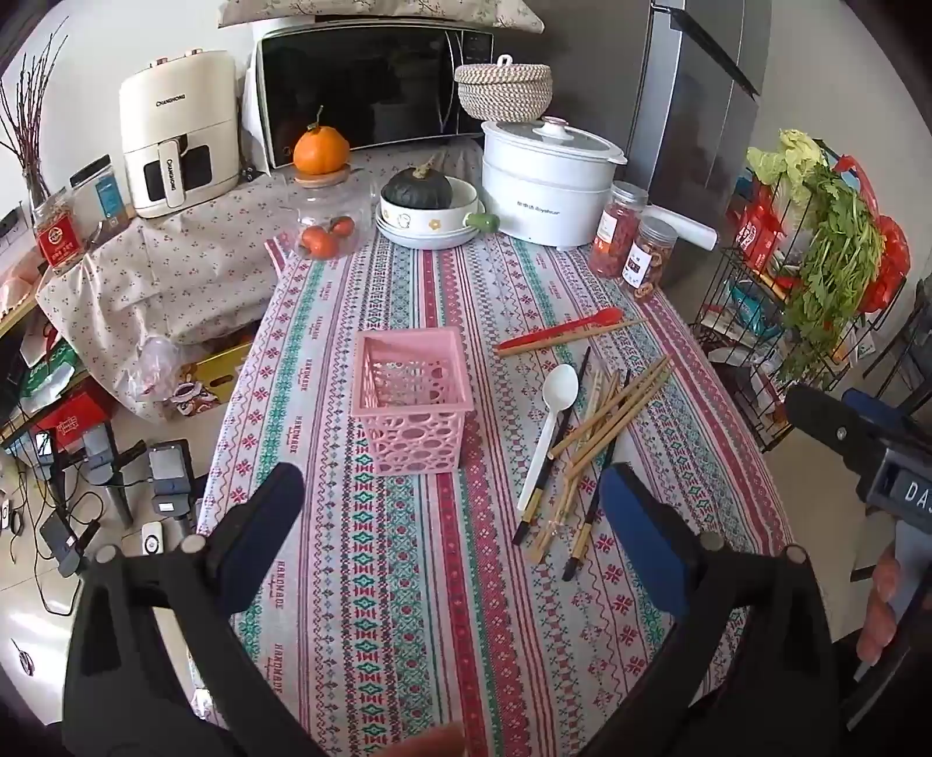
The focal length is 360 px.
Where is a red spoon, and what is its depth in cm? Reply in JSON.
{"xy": [606, 316], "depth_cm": 44.3}
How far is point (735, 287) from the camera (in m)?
0.463
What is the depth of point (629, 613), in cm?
20.5
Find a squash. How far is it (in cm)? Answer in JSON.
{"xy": [321, 151], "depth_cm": 39.9}
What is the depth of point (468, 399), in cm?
22.7
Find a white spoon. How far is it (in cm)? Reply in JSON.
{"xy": [561, 387], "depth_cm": 35.2}
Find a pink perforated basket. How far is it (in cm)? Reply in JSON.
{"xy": [415, 424], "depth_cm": 23.6}
